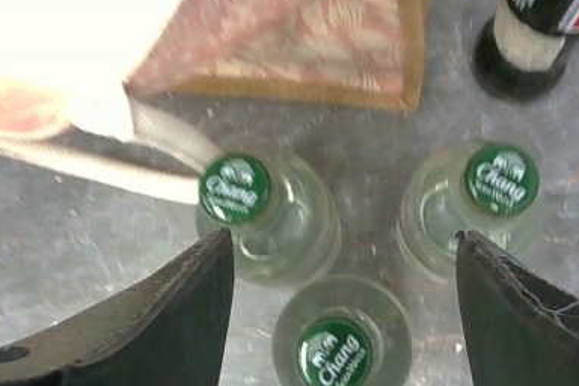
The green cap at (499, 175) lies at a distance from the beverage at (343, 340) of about 8 cm.
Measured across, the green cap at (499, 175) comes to 3 cm.
